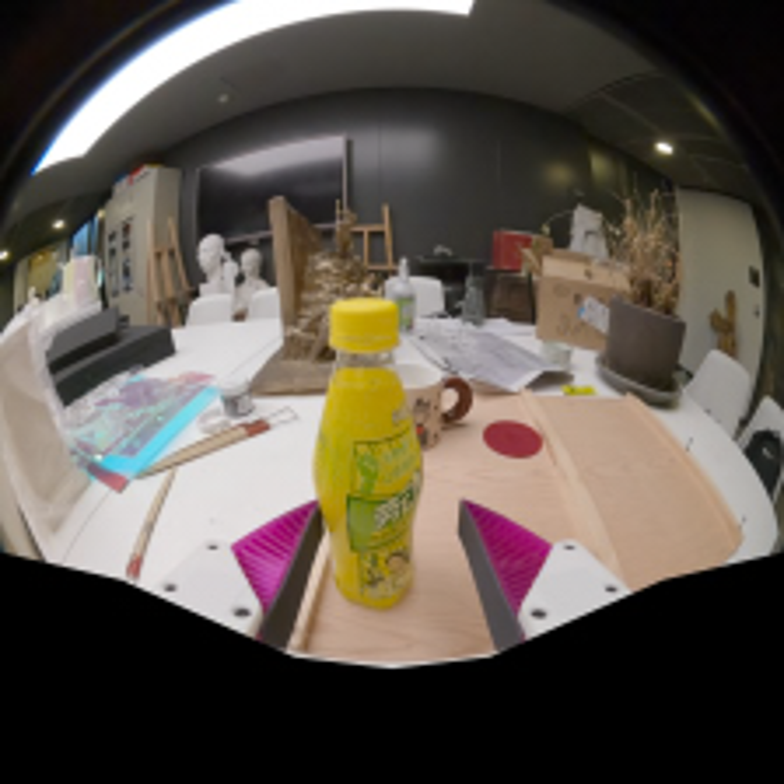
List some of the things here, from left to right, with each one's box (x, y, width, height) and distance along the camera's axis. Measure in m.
paintbrush: [136, 410, 162, 70], 0.429 m
wooden easel: [147, 217, 49, 109], 2.134 m
white chair: [186, 294, 45, 32], 1.631 m
white plaster bust: [196, 234, 42, 60], 2.008 m
small glass jar: [217, 378, 35, 42], 0.472 m
white plaster bust: [234, 248, 36, 64], 2.177 m
white chair: [245, 287, 35, 35], 1.495 m
wooden board: [270, 196, 52, 140], 0.605 m
wooden board: [298, 392, 444, 273], 0.325 m
yellow plastic bottle: [315, 298, 109, 311], 0.141 m
white chair: [385, 276, 59, 42], 1.779 m
red round coaster: [483, 420, 59, 38], 0.419 m
cardboard box: [494, 231, 59, 42], 1.882 m
cardboard box: [536, 252, 94, 98], 0.788 m

